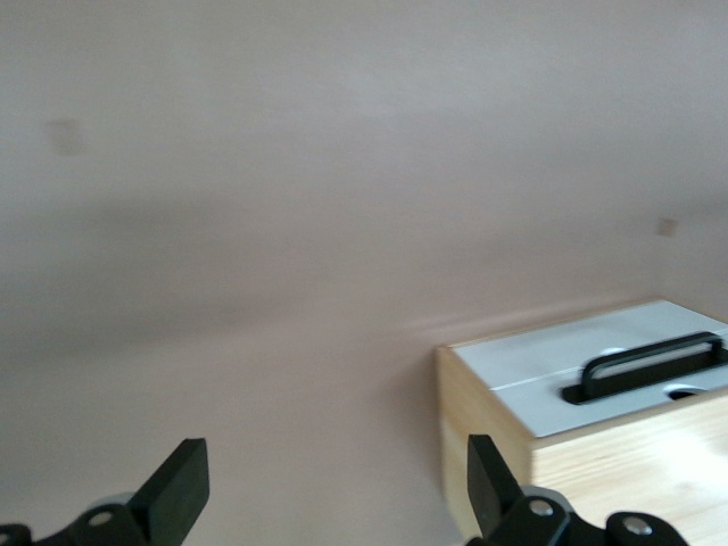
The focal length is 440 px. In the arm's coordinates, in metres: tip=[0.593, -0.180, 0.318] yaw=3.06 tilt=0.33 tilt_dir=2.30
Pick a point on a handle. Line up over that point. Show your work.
Handle: at (589, 383)
Spot straight below the gripper: (282, 245)
Error right in the picture ≈ 0.275 m
Error up in the picture ≈ -0.124 m
Picture right, in the arm's axes = (cos(yaw), sin(yaw)) = (cos(3.06), sin(3.06)) = (-0.997, 0.082)
Picture up, in the arm's axes = (-sin(yaw), cos(yaw)) = (-0.082, -0.997)
Move = error right × picture right + error up × picture up = 0.275 × (-0.997, 0.082) + (-0.124) × (-0.082, -0.997) = (-0.264, 0.146) m
Target = tip + move = (0.593, -0.180) + (-0.264, 0.146) = (0.329, -0.034) m
Distance to move = √((-0.264)² + 0.146²) = 0.302 m
Lined up before moving (within 0.02 m)? 0.302 ≥ 0.02, so no
